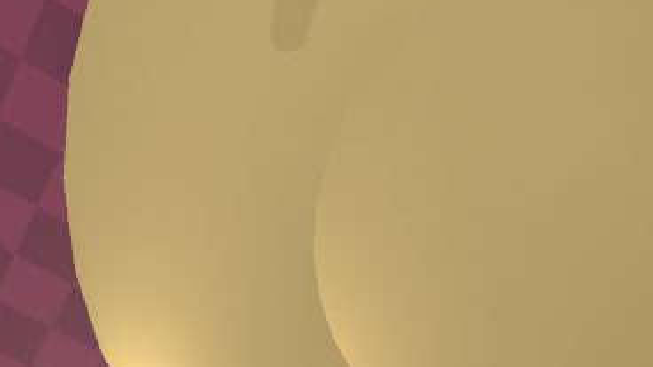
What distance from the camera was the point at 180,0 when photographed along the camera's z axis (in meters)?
0.119

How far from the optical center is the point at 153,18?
120 mm

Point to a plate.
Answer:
[511, 206]

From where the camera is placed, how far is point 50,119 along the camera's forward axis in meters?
0.146

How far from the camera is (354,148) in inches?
5.32

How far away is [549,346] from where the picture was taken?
14.9 centimetres

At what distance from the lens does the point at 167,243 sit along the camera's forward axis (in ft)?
0.456

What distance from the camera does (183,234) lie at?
0.138 meters
